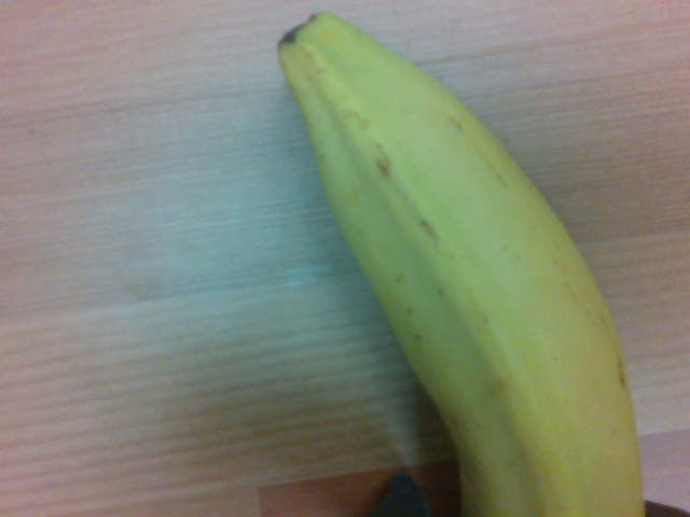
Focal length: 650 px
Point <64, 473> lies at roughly 12.3 centimetres from the camera.
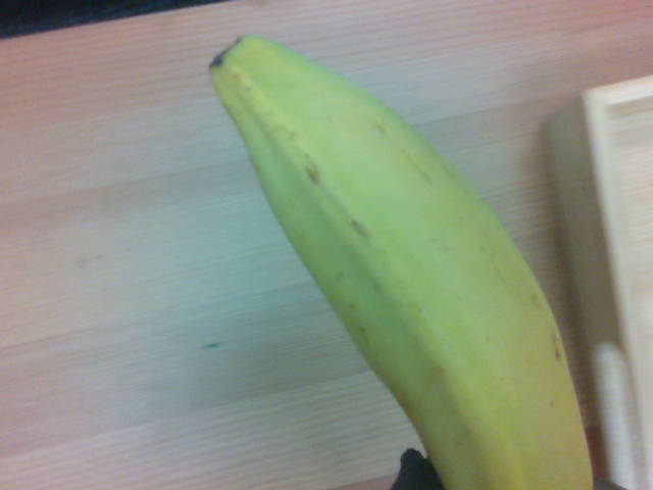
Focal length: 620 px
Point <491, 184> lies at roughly 26.7 centimetres from the camera.
